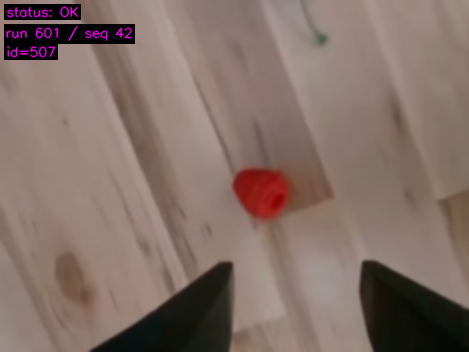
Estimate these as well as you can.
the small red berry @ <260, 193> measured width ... 2.6 cm
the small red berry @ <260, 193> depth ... 17.2 cm
